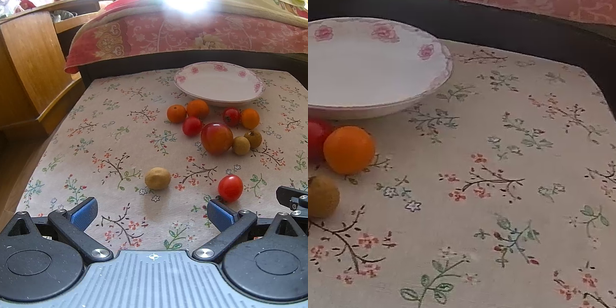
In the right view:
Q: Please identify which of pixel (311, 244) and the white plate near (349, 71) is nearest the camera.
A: Pixel (311, 244) is closer to the camera.
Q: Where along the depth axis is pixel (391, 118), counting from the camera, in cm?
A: Maybe 31.1cm.
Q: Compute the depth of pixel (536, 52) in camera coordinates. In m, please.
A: Roughly 0.455m from the viewpoint.
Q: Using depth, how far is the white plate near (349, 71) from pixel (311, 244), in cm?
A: 19.6cm
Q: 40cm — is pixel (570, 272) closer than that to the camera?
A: yes
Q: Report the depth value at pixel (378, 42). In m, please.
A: That's 0.387m.
